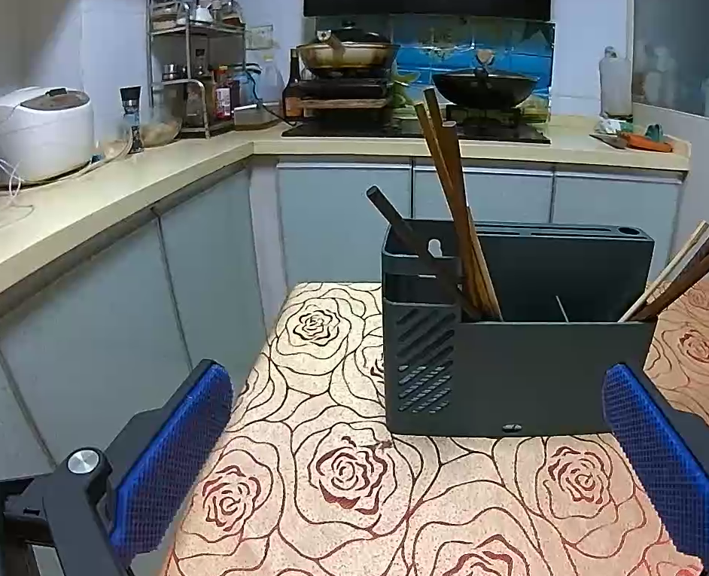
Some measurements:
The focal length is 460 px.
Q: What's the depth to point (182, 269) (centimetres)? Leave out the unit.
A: 93.2
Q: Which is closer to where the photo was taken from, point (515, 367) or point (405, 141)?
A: point (515, 367)
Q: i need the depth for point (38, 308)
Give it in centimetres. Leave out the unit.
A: 53.7
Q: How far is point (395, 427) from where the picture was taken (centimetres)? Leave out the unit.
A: 37.6
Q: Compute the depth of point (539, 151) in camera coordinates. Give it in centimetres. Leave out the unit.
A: 105.8
